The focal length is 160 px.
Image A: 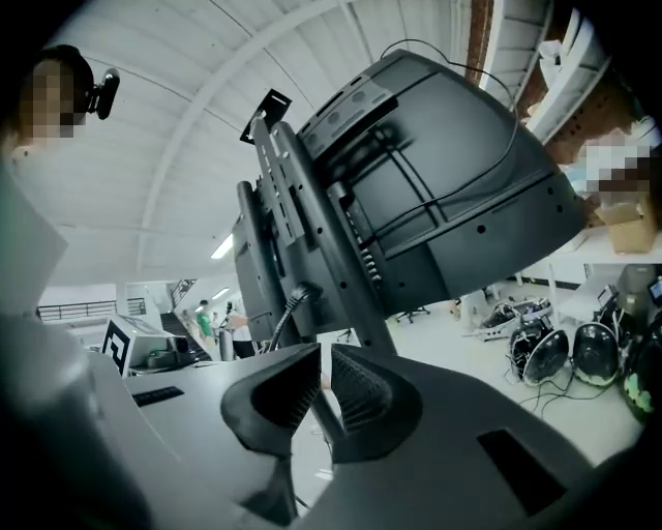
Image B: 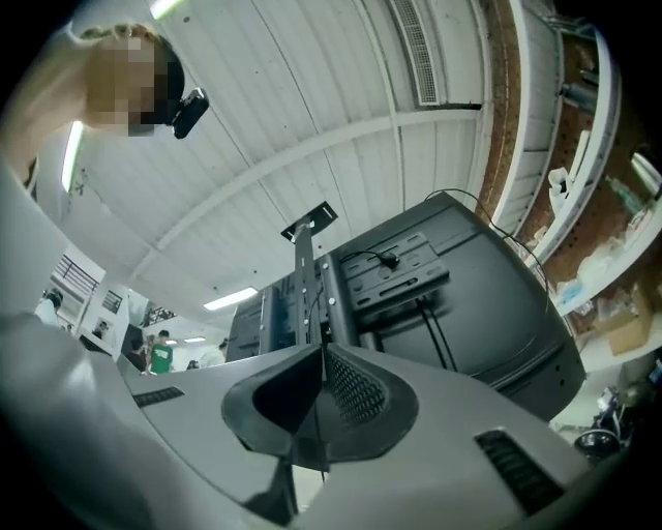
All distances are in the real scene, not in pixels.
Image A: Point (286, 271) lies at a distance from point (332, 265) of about 245 mm.
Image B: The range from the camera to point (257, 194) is 1499 mm.
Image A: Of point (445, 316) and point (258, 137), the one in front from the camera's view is point (258, 137).
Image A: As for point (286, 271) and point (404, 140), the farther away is point (286, 271).
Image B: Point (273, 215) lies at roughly 1745 mm from the camera.
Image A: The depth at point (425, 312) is 2771 mm.
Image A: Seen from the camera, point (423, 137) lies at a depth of 229 mm.
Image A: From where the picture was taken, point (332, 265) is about 232 mm away.
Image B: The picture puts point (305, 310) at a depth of 390 mm.
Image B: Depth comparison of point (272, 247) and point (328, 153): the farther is point (272, 247).
